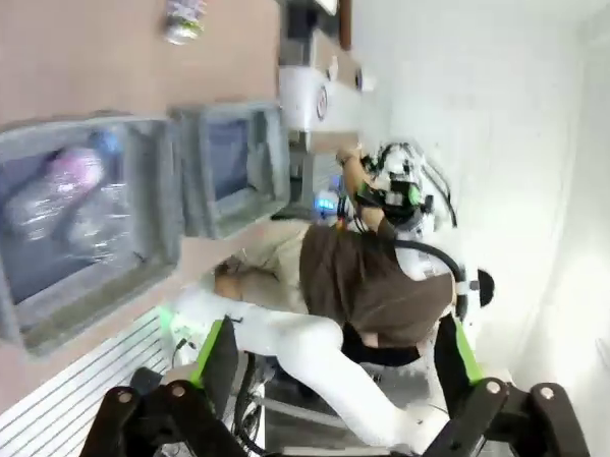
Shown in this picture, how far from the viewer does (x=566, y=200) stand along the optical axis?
9.272 ft

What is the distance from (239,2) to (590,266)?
2.908 m

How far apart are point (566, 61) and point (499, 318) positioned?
2.642 m

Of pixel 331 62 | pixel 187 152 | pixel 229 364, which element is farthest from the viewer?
pixel 331 62

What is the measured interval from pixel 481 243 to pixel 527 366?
1397mm

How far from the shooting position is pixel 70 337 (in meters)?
0.328

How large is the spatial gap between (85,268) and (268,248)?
117.8 centimetres

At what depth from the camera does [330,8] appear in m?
1.193

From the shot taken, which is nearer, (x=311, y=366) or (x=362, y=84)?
(x=311, y=366)

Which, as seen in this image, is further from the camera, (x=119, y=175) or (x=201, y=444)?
(x=119, y=175)

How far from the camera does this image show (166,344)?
83.1 centimetres

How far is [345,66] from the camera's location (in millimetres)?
2075

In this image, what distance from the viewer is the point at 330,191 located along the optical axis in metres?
1.982

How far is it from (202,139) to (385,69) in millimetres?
3093

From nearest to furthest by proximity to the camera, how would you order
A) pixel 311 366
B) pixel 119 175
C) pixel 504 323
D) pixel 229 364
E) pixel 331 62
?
pixel 229 364
pixel 119 175
pixel 311 366
pixel 331 62
pixel 504 323

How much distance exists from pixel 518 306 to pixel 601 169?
1689 millimetres

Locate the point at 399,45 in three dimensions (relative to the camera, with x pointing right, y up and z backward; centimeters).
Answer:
(86.5, 169.6, -305.6)

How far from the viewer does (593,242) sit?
87.79 inches

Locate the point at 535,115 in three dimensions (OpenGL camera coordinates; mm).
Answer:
(2077, 1031, -2791)

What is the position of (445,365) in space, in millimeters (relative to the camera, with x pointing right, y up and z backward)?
(50, -49, -119)

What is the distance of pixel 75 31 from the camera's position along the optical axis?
0.336m

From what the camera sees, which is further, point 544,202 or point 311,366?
point 544,202

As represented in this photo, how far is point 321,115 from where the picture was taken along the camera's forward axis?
182.8 cm
